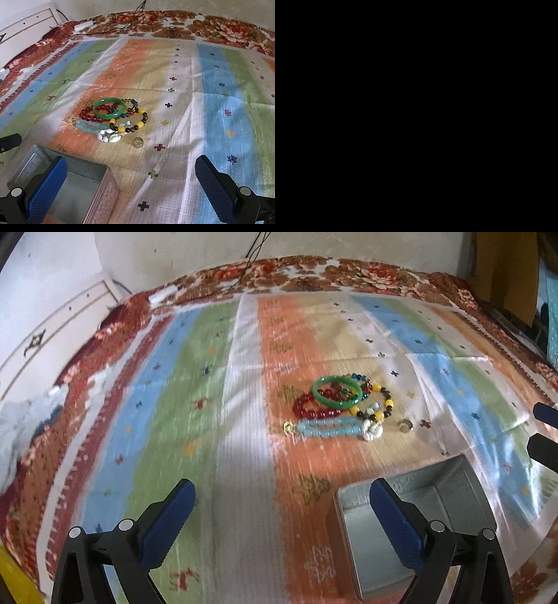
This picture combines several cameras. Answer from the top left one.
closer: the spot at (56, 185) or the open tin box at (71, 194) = spot at (56, 185)
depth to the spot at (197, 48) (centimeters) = 61.5
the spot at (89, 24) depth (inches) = 39.1
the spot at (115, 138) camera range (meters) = 0.305
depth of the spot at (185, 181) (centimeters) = 22.6
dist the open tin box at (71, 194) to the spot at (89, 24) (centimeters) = 111.0
